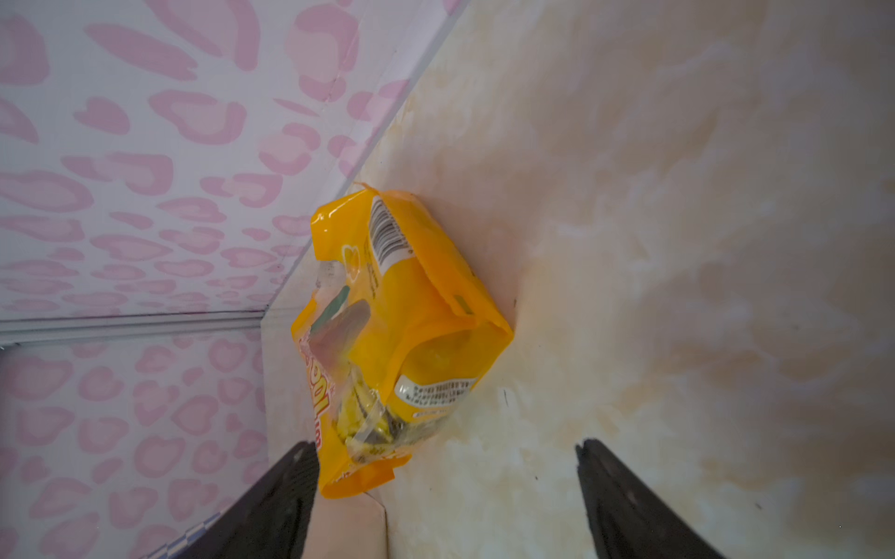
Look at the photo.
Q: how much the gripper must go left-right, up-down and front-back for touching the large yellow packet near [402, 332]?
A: 1.5 cm to the left, 1.4 cm up, 4.1 cm forward
